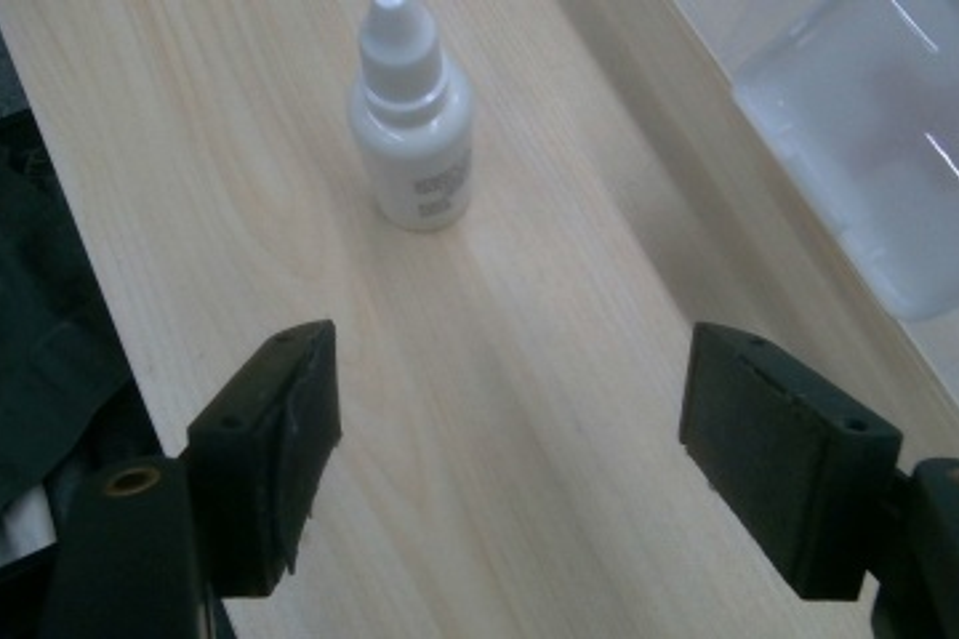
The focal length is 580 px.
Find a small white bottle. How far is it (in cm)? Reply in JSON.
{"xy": [408, 102], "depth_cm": 12.4}
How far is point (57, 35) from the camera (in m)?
0.195
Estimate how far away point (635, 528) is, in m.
0.163
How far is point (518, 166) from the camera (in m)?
0.185
